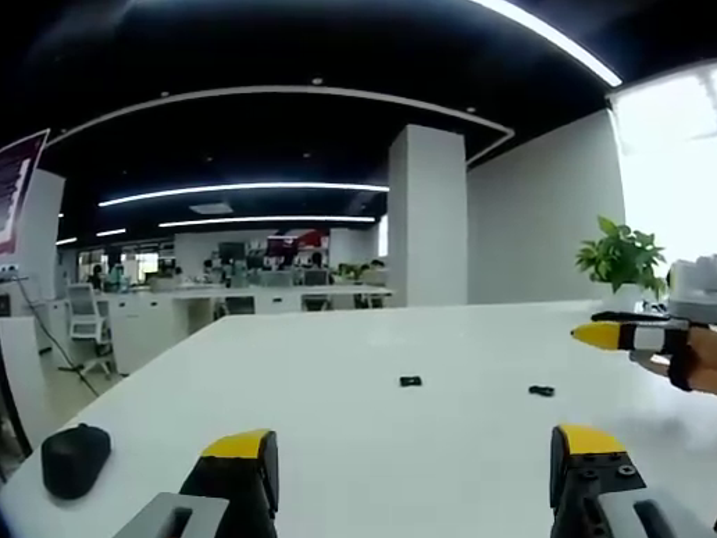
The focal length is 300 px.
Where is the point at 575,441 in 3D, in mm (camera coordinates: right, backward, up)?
(72, -66, -58)

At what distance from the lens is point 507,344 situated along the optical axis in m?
0.520

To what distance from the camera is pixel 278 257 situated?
5.135 metres

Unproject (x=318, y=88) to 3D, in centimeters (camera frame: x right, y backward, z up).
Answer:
(-45.7, -252.7, 179.7)

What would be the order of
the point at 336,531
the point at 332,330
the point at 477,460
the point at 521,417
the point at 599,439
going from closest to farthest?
1. the point at 599,439
2. the point at 336,531
3. the point at 477,460
4. the point at 521,417
5. the point at 332,330

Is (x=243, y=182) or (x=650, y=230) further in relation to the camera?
(x=243, y=182)

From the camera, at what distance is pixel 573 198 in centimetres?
228.5

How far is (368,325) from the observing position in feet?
2.502

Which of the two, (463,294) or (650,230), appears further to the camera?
(463,294)

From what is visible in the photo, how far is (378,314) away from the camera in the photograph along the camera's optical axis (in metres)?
0.941

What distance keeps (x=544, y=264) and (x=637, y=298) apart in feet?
7.394

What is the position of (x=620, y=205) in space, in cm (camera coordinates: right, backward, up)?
(221.1, -175.2, 63.8)

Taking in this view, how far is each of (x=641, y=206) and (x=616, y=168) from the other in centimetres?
41.9

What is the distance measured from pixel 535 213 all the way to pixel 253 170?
4123mm

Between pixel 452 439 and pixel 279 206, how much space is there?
566.2cm

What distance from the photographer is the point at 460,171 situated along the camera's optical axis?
3.107 m

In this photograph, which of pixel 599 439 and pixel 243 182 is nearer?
pixel 599 439

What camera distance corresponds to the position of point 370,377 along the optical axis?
1.274 feet

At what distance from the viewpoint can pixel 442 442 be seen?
0.678 ft

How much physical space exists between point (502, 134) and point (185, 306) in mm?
3955

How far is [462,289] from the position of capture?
122.57 inches

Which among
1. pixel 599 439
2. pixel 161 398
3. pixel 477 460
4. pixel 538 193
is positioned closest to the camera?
pixel 599 439

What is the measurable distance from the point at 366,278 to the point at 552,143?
9.255ft
